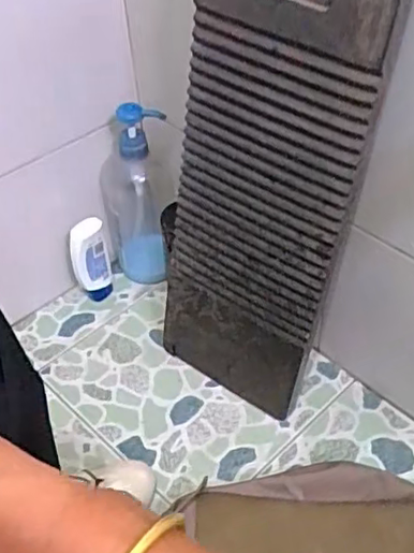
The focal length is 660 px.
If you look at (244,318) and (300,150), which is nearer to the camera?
(300,150)

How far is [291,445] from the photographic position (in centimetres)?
76.0

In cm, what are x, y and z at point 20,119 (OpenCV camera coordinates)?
(-29.4, -24.5, 108.7)

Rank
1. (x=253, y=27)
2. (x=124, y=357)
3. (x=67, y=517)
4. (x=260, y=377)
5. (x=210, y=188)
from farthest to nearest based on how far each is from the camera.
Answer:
(x=124, y=357), (x=260, y=377), (x=210, y=188), (x=253, y=27), (x=67, y=517)

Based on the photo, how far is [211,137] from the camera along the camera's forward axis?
669 mm

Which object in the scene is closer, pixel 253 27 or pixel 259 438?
pixel 253 27

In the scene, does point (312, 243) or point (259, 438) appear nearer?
point (312, 243)

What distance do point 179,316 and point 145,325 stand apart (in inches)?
4.18

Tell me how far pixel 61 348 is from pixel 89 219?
174 mm

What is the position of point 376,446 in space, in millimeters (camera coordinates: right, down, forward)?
(201, 201, 759)

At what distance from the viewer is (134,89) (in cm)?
107.5

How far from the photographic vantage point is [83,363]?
0.857m

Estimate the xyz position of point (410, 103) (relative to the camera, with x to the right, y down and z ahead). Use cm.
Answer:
(17.0, -14.3, 55.8)

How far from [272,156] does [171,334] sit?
0.299 metres

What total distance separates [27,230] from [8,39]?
273 millimetres

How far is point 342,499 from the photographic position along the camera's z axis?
26.30 inches

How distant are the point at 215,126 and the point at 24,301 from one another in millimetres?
439

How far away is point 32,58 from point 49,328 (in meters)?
0.397

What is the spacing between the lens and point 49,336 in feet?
2.938

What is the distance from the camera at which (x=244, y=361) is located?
2.542 ft

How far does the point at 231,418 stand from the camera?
31.11 inches

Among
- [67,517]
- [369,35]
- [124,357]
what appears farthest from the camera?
[124,357]

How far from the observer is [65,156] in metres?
0.832
